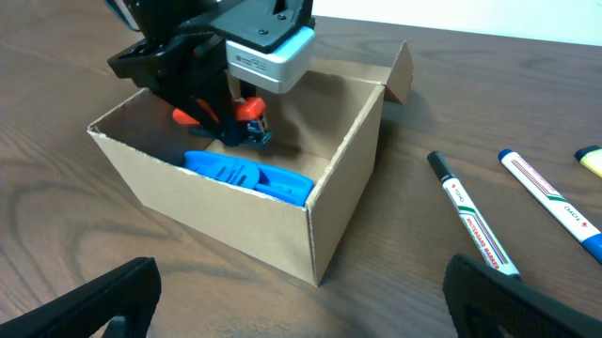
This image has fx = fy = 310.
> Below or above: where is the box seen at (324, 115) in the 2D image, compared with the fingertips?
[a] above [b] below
a
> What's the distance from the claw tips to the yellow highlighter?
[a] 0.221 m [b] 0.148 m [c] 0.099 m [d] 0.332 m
d
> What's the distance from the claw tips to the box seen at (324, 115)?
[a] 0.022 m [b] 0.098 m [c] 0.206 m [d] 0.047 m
c
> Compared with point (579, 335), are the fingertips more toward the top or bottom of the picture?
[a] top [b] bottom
a
